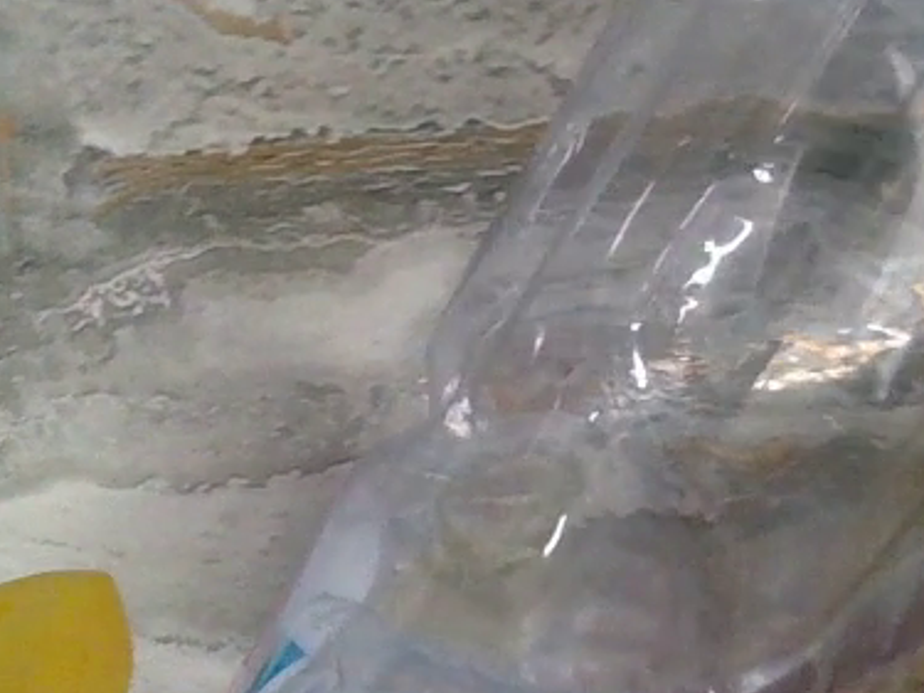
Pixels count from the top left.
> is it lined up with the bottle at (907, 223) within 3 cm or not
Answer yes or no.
no
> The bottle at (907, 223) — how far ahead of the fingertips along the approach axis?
Roughly 1.3 in ahead of the tips.
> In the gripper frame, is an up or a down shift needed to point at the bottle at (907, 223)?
Move the gripper up.
